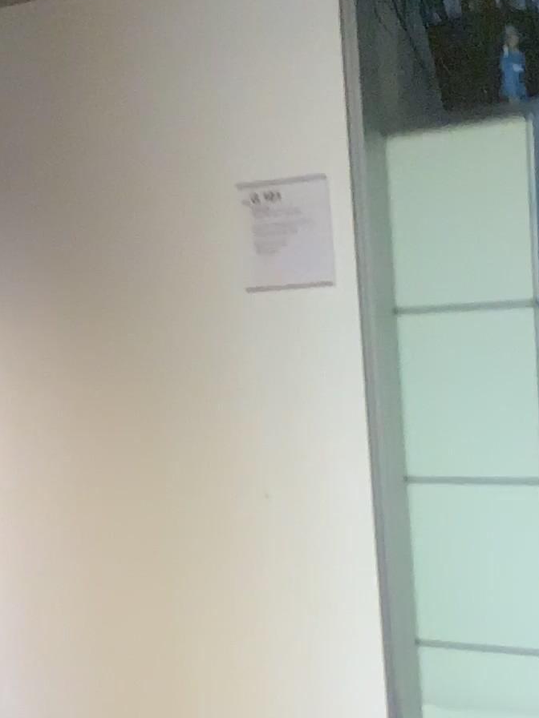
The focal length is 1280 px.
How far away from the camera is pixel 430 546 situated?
2621mm

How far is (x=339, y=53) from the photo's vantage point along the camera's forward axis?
2504mm

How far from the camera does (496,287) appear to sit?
2.49 metres

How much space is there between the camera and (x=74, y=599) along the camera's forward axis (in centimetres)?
299

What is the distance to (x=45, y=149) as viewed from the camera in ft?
9.56

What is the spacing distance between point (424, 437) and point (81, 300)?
33.1 inches

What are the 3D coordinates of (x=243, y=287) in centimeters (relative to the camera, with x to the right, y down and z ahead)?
(-5, -15, 267)

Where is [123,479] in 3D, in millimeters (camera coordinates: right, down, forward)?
(-326, 272, 2883)

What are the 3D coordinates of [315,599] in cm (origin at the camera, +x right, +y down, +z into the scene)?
(10, 50, 264)

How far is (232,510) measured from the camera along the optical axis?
2.73 metres

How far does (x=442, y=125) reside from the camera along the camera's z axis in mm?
2622

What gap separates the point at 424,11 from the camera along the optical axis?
2.74 m

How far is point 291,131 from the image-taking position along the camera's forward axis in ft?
8.45
